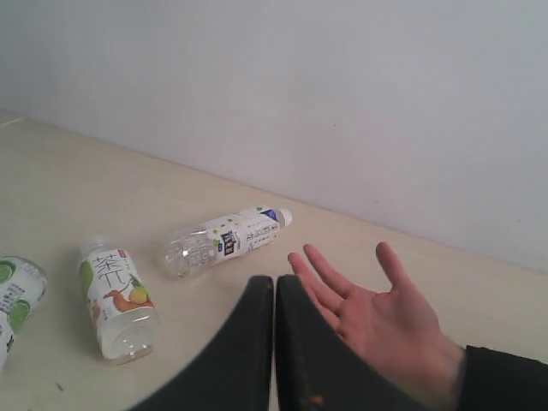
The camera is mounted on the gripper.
the slim white bottle near (x=224, y=239) distance to camera: 58.4 cm.
the spot at pixel (x=212, y=265) distance to camera: 59.1 cm.
